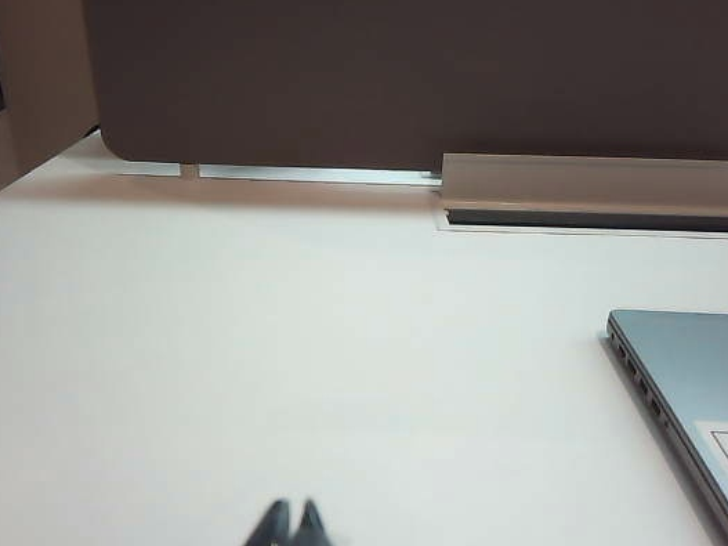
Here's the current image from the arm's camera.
<question>Which sits in front relative to the camera, the laptop at (709, 416) or point (417, 57)?</question>
<answer>laptop at (709, 416)</answer>
<question>How far is point (42, 328) away from the laptop at (709, 416)? Report lengths in centimeters. Digits only.</question>
<answer>44.4</answer>
<question>Of point (42, 328) and point (24, 213), is the latter farther from the camera?</question>
<answer>Yes.</answer>
<question>For point (589, 364) and point (315, 228), whose distance to the camera is larger?</question>
<answer>point (315, 228)</answer>
